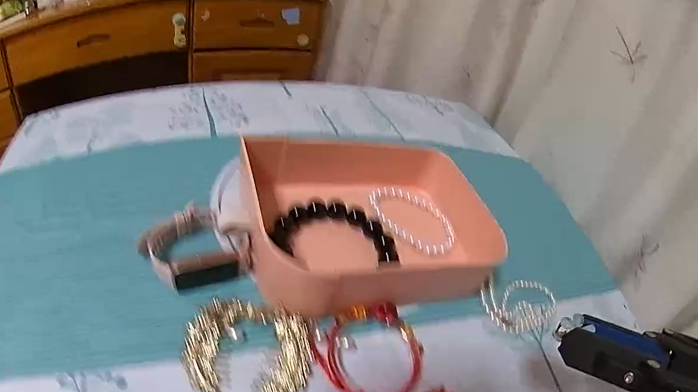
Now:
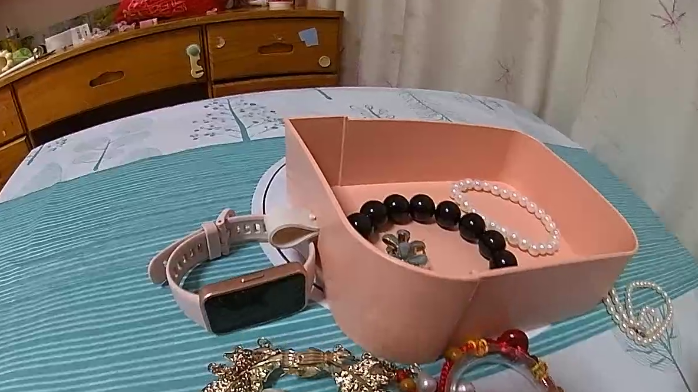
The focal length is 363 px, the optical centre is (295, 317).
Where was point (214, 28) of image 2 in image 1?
[201, 1]
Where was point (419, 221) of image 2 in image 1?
[334, 220]
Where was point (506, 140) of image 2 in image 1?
[422, 159]
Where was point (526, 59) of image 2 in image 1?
[487, 70]
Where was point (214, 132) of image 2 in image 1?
[187, 122]
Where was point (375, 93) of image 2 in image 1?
[333, 92]
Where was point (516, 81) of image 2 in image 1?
[473, 85]
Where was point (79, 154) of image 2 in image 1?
[72, 131]
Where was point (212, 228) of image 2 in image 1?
[180, 218]
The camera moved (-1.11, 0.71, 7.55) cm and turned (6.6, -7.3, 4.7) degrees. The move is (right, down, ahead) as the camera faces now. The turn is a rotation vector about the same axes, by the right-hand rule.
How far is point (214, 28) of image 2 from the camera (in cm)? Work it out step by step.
Match in image 1: (201, 1)
Lens distortion: too large to triangulate
Depth by eye ~ 62.4 cm
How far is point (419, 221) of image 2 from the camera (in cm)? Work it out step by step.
Match in image 1: (334, 220)
Lens distortion: too large to triangulate
Depth by eye ~ 18.9 cm
